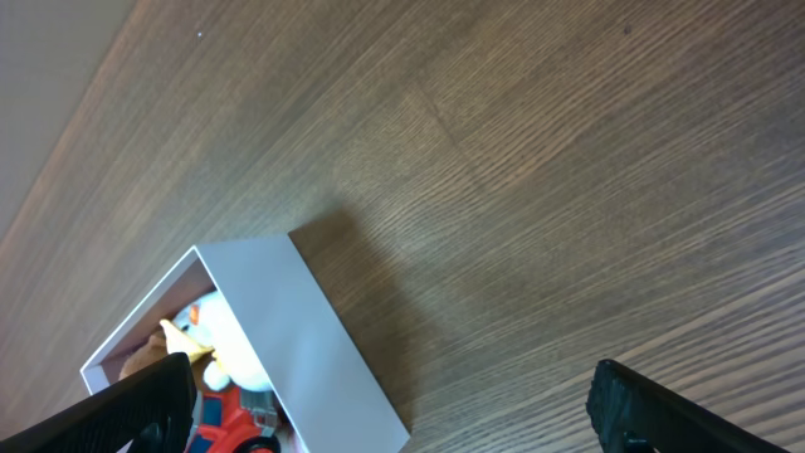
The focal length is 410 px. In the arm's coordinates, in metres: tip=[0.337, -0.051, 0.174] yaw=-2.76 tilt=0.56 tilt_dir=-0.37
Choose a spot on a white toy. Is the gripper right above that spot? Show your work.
White toy: at (205, 320)
Where the gripper would land: (520, 264)
Offset right in the image: about -0.217 m
Offset up in the image: about -0.049 m
Image right, in the arm's axes = (cos(yaw), sin(yaw)) = (cos(-2.76), sin(-2.76)) = (-0.928, -0.372)
Image up, in the arm's axes = (-sin(yaw), cos(yaw)) = (0.372, -0.928)
Move = offset right * image right + offset up * image up = -0.217 * (-0.928, -0.372) + (-0.049) * (0.372, -0.928) = (0.183, 0.126) m
New position = tip + move = (0.337, -0.051) + (0.183, 0.126) = (0.520, 0.075) m
Distance to move = sqrt(0.183^2 + 0.126^2) = 0.222 m
Lined up (within 0.02 m)? 0.222 >= 0.02, so no
